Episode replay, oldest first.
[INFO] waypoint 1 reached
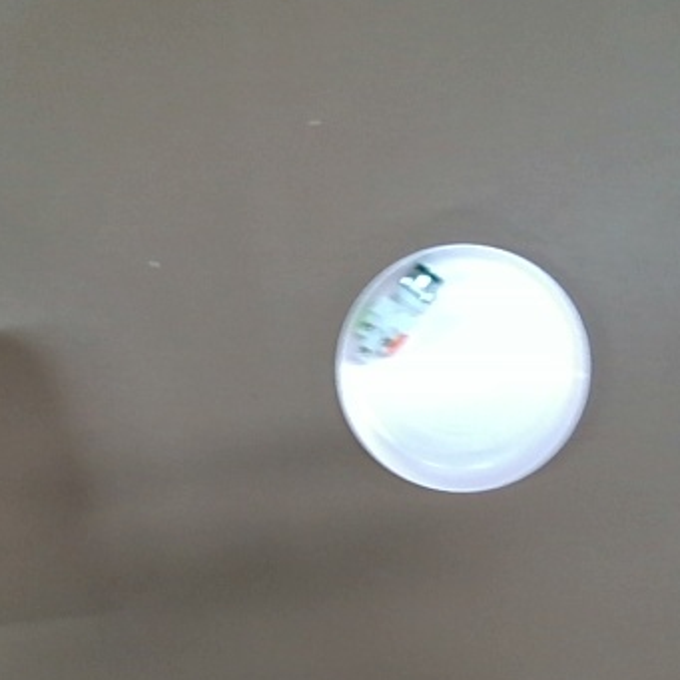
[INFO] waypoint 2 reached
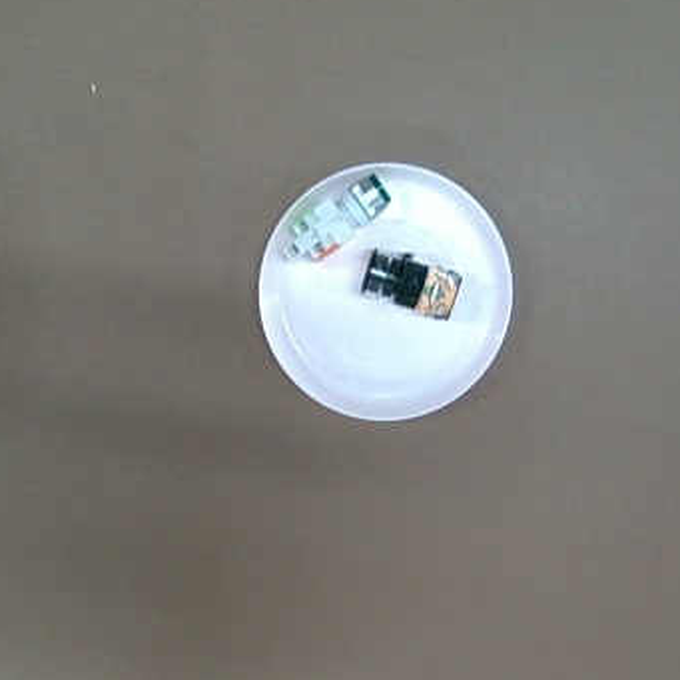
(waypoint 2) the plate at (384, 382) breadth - 18.6 centimetres
